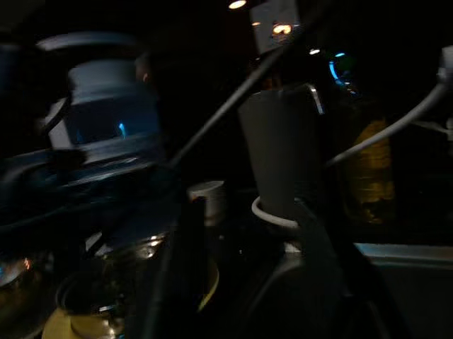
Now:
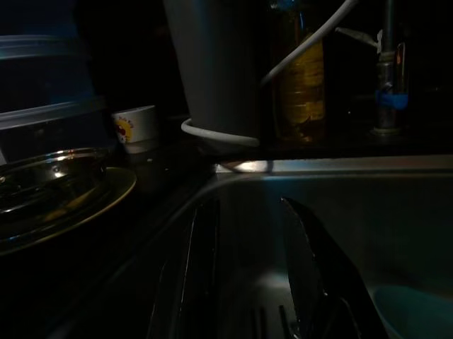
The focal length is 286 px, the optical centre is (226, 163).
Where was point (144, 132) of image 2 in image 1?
[215, 207]
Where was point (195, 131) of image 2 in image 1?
[266, 216]
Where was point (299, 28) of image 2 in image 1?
[363, 118]
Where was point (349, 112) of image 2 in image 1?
[420, 192]
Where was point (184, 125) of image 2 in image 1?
[254, 207]
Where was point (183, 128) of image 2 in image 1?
[254, 210]
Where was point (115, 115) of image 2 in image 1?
[189, 192]
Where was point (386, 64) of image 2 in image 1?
out of view
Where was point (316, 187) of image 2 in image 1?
[392, 275]
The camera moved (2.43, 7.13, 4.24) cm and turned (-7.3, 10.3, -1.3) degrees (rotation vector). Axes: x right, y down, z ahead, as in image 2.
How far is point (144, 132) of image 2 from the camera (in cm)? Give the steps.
In image 1: (215, 207)
Lens distortion: small
Corrected for the turn = (215, 207) rotated by (7.3, -10.3, 1.3) degrees = (162, 170)
Parallax in y = 170 − 132 = 38 px
Pixels from centre = 170 − 163 = 7 px
Depth = (focal length × move down − pixels from centre × move ahead) / parallax = (286 × 7.13 − 7 × 4.24) / 38 = (2039.18 − 29.68) / 38 = 2009.5 / 38 = 52.9 cm
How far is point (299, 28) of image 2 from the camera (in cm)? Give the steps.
In image 1: (363, 118)
Lens distortion: small
Corrected for the turn = (363, 118) rotated by (7.3, -10.3, 1.3) degrees = (308, 86)
Parallax in y = 86 − 28 = 58 px
Pixels from centre = 86 − 163 = -77 px
Depth = (focal length × move down − pixels from centre × move ahead) / parallax = (286 × 7.13 − (-77) × 4.24) / 58 = (2039.18 − (-326.48)) / 58 = 2365.66 / 58 = 40.8 cm
